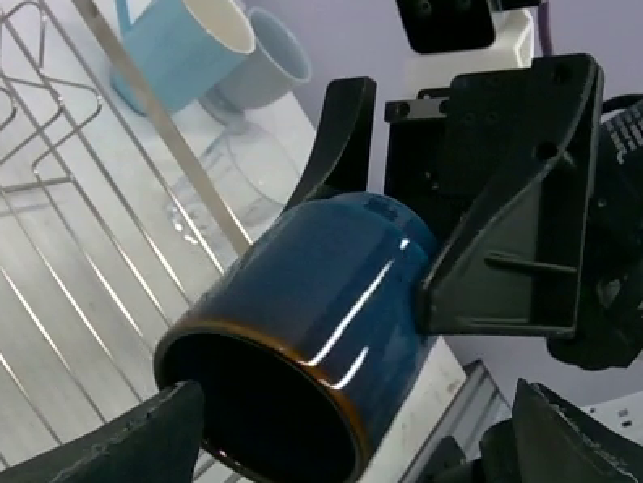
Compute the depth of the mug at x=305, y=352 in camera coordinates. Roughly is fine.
6 inches.
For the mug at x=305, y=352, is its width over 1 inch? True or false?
True.
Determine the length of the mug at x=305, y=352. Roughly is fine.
4 inches.
